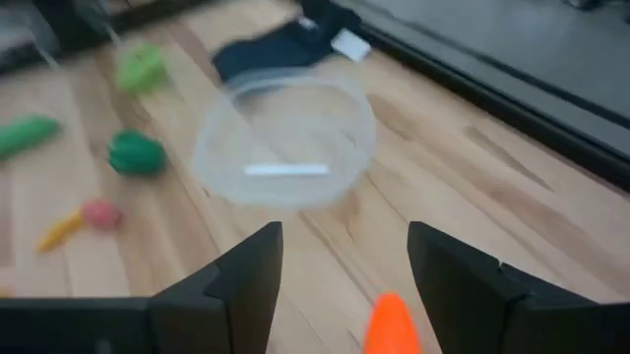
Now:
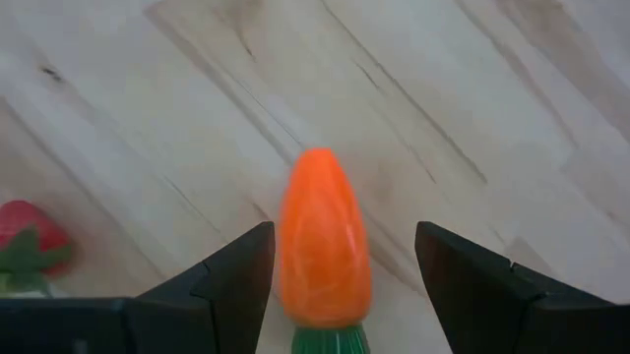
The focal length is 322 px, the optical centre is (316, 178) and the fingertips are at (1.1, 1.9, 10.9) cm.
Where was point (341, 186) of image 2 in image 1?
[405, 319]
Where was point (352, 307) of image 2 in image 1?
out of view
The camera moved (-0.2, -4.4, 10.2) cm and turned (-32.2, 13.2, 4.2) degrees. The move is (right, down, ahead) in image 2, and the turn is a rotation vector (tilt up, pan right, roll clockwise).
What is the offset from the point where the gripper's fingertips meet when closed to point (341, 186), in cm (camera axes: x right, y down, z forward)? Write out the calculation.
Match in image 1: (405, 319)
Lens distortion: small
Corrected for the turn = (405, 319) rotated by (32.2, -13.2, -4.2) degrees = (326, 124)
Shift in y = 124 − 186 = -62 px
Pixels from centre = 124 − 178 = -54 px
Depth = (focal length × move down − pixels from centre × move ahead) ÷ shift = (322 × (-4.4) − (-54) × 10.2) ÷ (-62) = (-1416.8 − (-550.8)) ÷ (-62) = -866 ÷ (-62) = 14.0 cm
Right of the camera = (x − centre x) × depth ÷ focal length = (341 − 316) × 14.0 ÷ 322 = 1.1 cm
Down from the camera = (y − centre y) × depth ÷ focal length = (186 − 178) × 14.0 ÷ 322 = 0.3 cm
Offset = (right, down, depth) − fingertips = (1.1, 0.3, 14.0) − (1.1, 1.9, 10.9) = (0.0, -1.6, 3.1) cm
Is that point where the fingertips would close? no
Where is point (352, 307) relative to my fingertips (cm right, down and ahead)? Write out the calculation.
Match in image 1: out of view, so can't triangulate
Depth by eye ≈ 12.1 cm
Right of the camera = (x − centre x) × depth ÷ focal length = (352 − 316) × 12.1 ÷ 322 = 1.4 cm
Down from the camera = (y − centre y) × depth ÷ focal length = (307 − 178) × 12.1 ÷ 322 = 4.8 cm
Offset = (right, down, depth) − fingertips = (1.4, 4.8, 12.1) − (1.1, 1.9, 10.9) = (0.3, 2.9, 1.2) cm
Is that point where the fingertips would close? no
